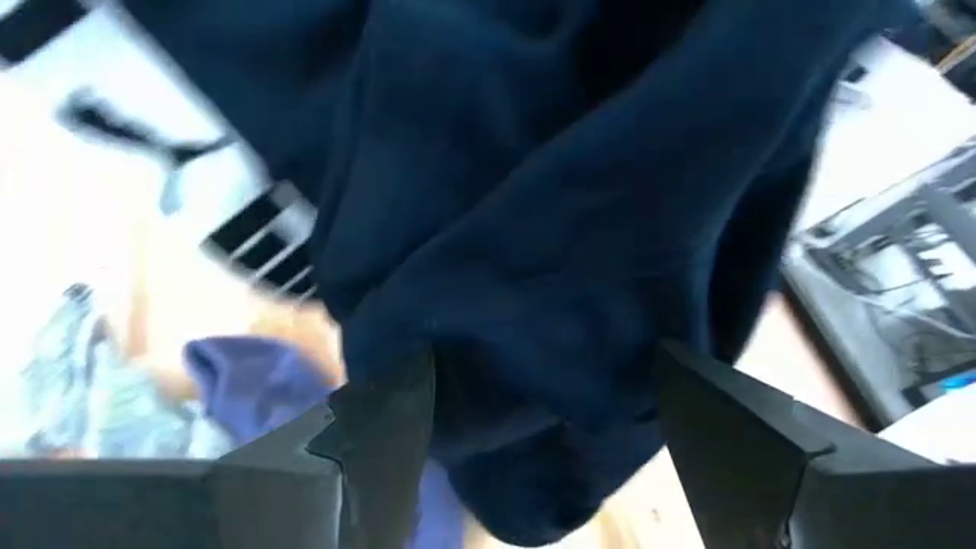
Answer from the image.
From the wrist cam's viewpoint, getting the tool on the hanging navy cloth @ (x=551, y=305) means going up.
